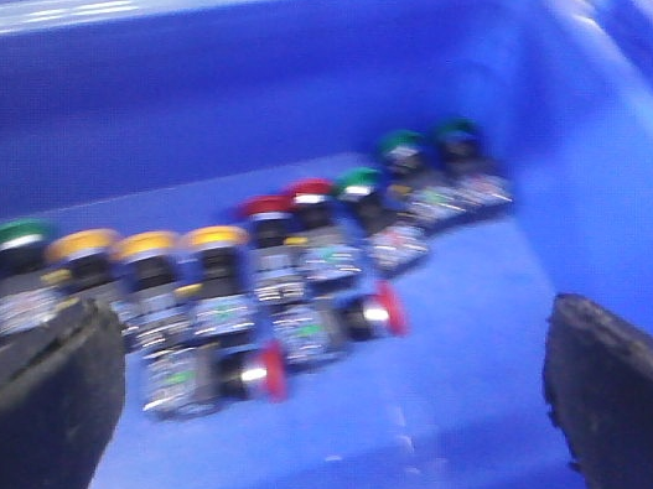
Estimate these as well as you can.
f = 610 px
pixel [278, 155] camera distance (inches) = 17.9
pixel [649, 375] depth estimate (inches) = 3.0
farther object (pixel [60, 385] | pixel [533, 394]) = pixel [533, 394]
